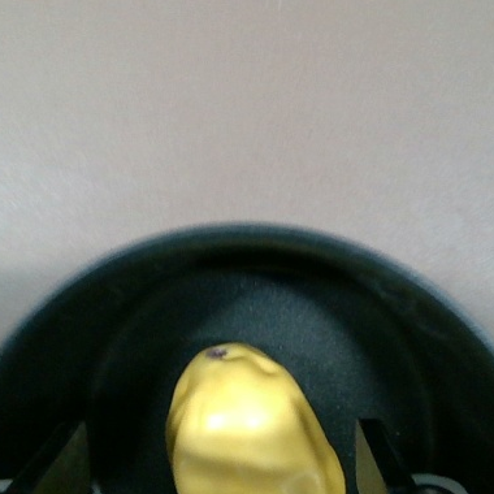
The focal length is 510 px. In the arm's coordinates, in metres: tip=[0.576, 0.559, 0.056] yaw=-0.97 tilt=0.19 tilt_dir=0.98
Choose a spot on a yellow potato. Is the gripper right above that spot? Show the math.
Yellow potato: at (252, 456)
Where the gripper would land: (224, 427)
Gap right in the image: about 0.010 m
Gap up in the image: about -0.009 m
Image right, in the arm's axes = (cos(yaw), sin(yaw)) = (cos(-0.97), sin(-0.97)) = (0.565, -0.825)
Image up, in the arm's axes = (-sin(yaw), cos(yaw)) = (0.825, 0.565)
Move = gap right * image right + gap up * image up = 0.010 * (0.565, -0.825) + (-0.009) * (0.825, 0.565) = (-0.002, -0.013) m
New position = tip + move = (0.576, 0.559) + (-0.002, -0.013) = (0.574, 0.546) m
Distance to move = sqrt((-0.002)^2 + (-0.013)^2) = 0.013 m
Lined up (within 0.02 m)? 0.013 < 0.02, so yes
